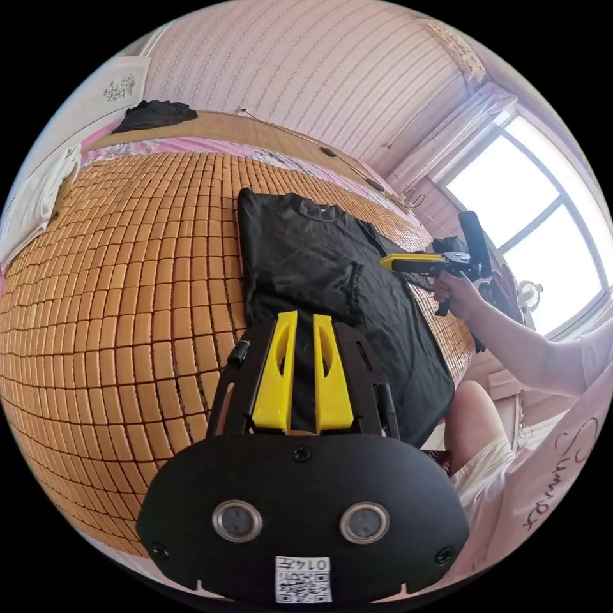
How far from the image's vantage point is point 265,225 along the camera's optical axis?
331 mm

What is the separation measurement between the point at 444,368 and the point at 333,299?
0.408m

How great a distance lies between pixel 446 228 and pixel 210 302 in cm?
226.6

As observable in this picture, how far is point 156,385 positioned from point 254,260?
0.742 ft

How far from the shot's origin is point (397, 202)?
110.0 cm

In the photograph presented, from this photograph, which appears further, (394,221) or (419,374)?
(394,221)

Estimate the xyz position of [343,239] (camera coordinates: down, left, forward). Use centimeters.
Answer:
(-19.4, -9.1, 45.2)

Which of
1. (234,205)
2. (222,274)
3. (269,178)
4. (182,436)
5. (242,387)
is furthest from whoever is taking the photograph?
(269,178)

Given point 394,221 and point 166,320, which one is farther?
point 394,221

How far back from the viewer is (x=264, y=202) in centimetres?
35.7

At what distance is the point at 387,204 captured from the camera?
96.3 centimetres

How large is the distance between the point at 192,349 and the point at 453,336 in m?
0.789

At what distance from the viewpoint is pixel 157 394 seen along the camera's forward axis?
0.143 metres

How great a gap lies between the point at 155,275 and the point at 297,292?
0.721 feet

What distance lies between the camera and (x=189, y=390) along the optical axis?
16.4 cm

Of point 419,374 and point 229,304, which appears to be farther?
point 419,374

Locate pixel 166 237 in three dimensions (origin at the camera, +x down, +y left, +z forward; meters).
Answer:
(-0.120, 0.231, 0.221)

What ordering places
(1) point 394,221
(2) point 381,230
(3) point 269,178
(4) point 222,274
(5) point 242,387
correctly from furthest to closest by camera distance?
(1) point 394,221, (2) point 381,230, (3) point 269,178, (4) point 222,274, (5) point 242,387

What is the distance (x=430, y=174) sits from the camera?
1.465m

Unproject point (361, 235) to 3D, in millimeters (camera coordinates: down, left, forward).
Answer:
(-238, -159, 517)

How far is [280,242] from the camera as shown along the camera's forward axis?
0.329 meters

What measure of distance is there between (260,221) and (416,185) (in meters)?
2.347

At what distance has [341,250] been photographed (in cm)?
41.8
